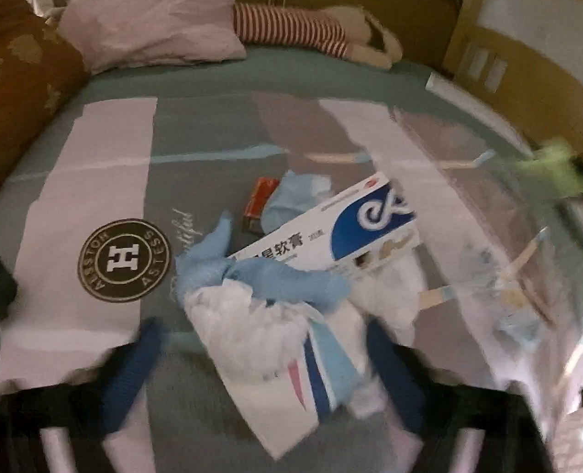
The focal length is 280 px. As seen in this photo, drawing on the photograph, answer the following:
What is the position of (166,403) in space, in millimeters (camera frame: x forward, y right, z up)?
(138, -75, -103)

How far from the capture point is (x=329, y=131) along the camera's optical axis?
391 mm

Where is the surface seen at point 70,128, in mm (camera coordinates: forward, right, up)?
(295, -316, 164)

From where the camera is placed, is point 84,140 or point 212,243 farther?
point 84,140

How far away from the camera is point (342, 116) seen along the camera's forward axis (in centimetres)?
44.0

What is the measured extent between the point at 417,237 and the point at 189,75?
52.1 centimetres

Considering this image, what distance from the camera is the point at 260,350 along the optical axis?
0.124m

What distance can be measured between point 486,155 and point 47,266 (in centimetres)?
70.5

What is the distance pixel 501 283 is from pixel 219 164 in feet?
1.193

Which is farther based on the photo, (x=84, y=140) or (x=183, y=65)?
(x=183, y=65)

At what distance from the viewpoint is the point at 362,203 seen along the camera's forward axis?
17.1 cm

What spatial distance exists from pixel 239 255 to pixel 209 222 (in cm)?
6.7

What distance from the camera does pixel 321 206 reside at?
0.593ft

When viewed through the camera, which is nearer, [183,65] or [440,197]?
[440,197]

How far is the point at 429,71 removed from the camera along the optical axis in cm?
116.2

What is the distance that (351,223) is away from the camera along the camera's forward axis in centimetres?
16.9

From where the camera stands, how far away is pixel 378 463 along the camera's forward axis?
13.6 centimetres

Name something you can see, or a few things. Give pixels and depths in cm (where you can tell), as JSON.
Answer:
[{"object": "blue cloth", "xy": [269, 276], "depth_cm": 14.2}, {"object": "striped plush toy", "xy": [310, 33], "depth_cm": 74.5}, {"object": "clear plastic sheet", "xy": [503, 234]}, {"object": "pink pillow", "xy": [154, 28], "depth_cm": 45.6}, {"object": "small red packet", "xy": [262, 195]}, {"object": "blue-and-white box", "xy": [347, 230], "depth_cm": 16.8}]
